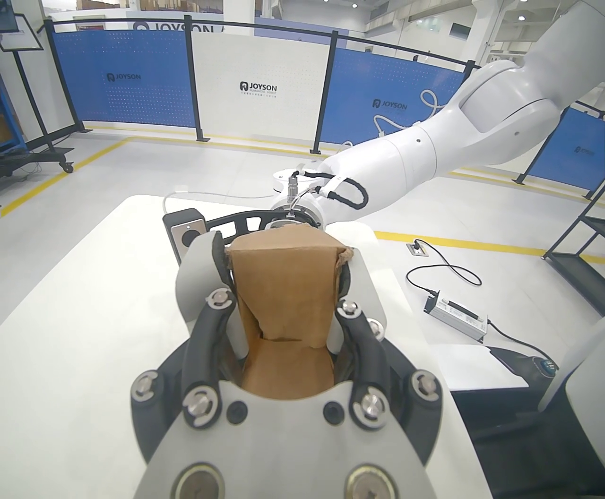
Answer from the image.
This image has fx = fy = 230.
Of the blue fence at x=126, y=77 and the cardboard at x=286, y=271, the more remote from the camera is the blue fence.
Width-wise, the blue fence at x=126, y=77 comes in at 36 in.
